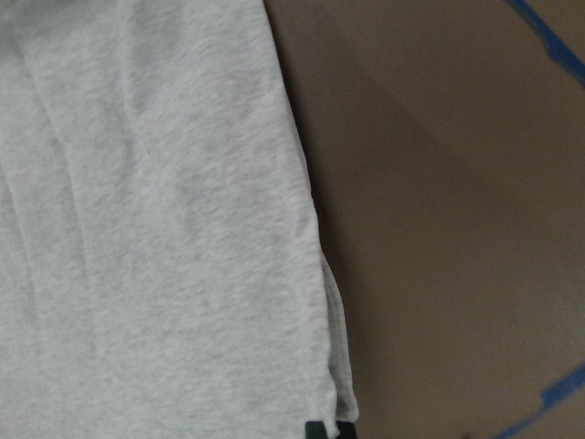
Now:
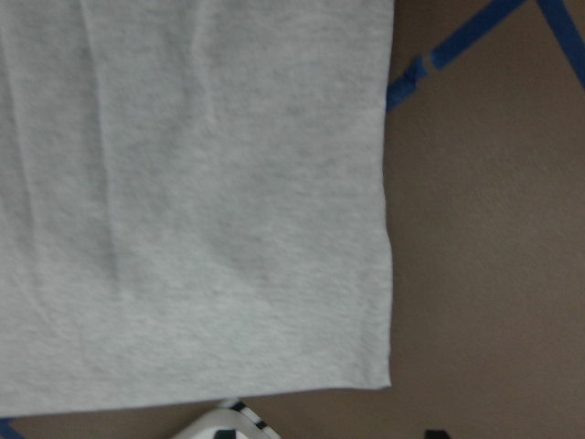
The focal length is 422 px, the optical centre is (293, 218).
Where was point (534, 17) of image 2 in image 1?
out of view
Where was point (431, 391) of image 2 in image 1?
out of view
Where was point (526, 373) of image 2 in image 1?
out of view
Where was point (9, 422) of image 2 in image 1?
out of view
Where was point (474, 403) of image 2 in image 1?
out of view
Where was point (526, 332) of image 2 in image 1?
out of view
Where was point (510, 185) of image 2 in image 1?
out of view
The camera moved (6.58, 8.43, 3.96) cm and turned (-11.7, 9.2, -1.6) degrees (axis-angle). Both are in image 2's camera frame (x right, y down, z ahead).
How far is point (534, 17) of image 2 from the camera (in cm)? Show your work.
Same point in image 1: out of view, so can't triangulate
Estimated depth: about 20.4 cm
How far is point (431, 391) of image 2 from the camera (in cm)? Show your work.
Same point in image 1: out of view, so can't triangulate
Estimated depth: about 26.6 cm
